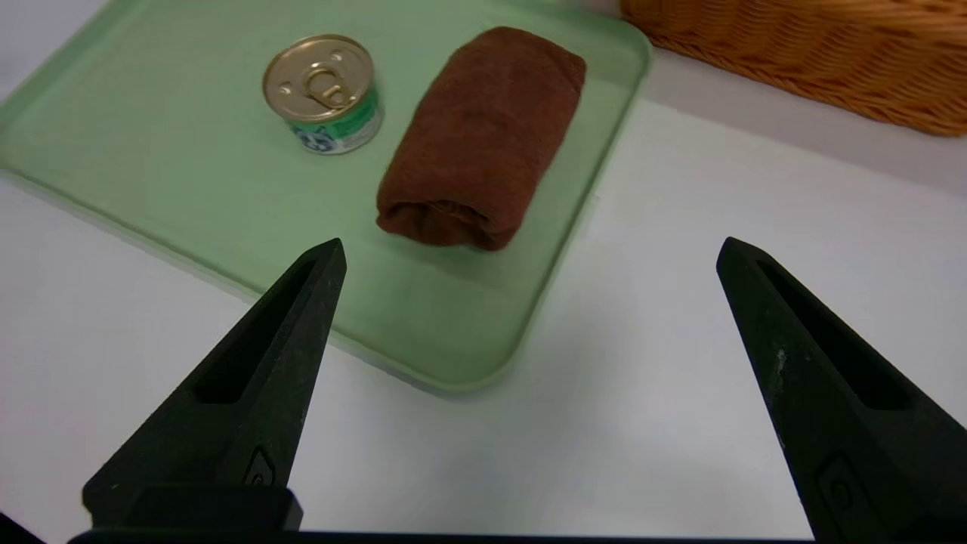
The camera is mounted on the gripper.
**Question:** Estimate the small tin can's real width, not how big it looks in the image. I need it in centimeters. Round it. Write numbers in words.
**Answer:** Six centimetres

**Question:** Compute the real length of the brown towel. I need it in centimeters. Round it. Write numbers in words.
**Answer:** Twelve centimetres

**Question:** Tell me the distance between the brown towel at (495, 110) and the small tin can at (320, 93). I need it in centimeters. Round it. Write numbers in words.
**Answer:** Eleven centimetres

